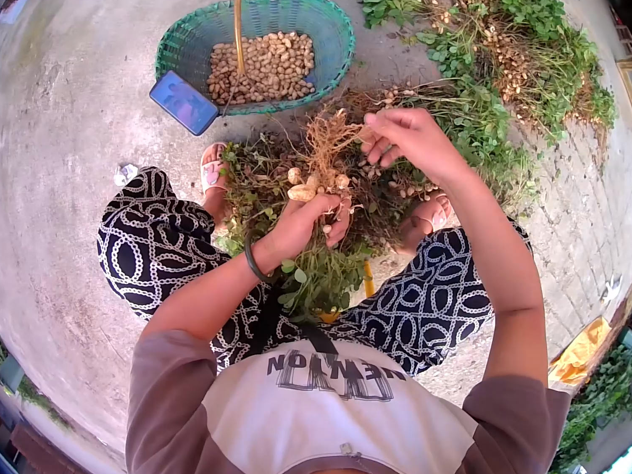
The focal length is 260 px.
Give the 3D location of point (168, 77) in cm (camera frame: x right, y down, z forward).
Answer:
(-32.2, -33.9, 41.1)

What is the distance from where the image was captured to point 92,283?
861mm

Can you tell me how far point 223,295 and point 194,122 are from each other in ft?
1.260

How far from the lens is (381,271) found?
2.851 feet

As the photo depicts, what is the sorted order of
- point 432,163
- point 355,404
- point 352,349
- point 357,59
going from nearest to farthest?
point 355,404 < point 432,163 < point 352,349 < point 357,59

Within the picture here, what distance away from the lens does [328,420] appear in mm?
206

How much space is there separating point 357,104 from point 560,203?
1.195 metres

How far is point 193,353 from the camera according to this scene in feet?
0.842

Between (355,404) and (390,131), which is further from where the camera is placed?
(390,131)

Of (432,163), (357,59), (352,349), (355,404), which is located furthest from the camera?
(357,59)

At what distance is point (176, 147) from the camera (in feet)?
2.251

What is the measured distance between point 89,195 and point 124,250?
33.14 inches

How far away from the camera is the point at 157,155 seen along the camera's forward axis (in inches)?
27.09

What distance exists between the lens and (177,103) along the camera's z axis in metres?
0.442

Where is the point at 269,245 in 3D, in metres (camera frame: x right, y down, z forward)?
(-0.056, 0.010, 0.306)

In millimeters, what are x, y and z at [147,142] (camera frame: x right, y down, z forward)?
(-551, -303, 672)

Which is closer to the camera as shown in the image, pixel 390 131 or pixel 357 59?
pixel 390 131

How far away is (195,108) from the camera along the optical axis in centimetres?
45.6

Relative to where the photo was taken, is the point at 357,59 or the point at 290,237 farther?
the point at 357,59

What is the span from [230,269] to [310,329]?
21.4 cm

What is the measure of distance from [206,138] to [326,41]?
1.440ft

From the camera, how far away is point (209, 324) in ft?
0.978

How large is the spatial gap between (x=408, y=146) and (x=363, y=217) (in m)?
0.417
